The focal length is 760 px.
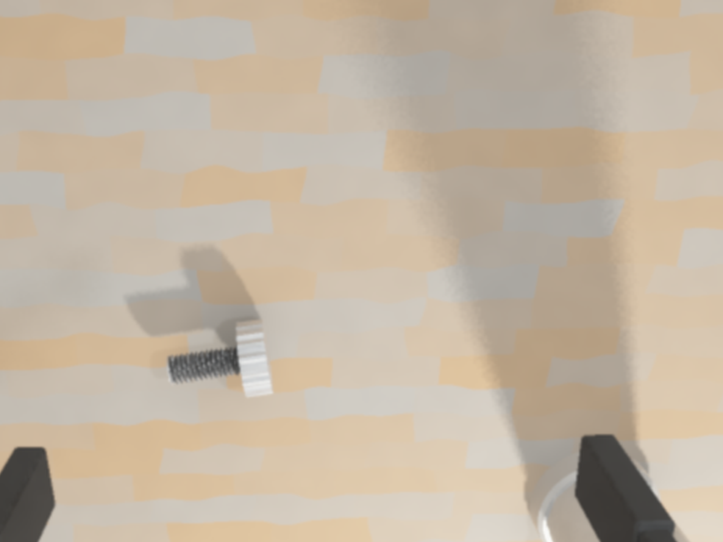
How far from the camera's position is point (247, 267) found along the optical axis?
48.1 cm

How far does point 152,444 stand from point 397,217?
232mm

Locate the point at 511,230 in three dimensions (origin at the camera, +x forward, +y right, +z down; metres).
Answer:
(0.498, 0.095, -0.026)

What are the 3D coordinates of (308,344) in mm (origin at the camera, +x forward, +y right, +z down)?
(507, -36, 49)

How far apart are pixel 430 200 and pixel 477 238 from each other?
0.041 metres

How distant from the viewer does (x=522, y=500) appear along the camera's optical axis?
1.894ft

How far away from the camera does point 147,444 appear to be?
518 millimetres

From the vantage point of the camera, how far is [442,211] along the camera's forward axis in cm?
48.7

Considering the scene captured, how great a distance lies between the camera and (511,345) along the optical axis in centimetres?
52.9

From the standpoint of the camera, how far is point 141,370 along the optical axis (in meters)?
0.497

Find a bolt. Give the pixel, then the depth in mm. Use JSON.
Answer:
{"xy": [230, 361], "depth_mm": 472}

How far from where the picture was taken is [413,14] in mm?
441

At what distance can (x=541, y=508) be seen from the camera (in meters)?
0.560
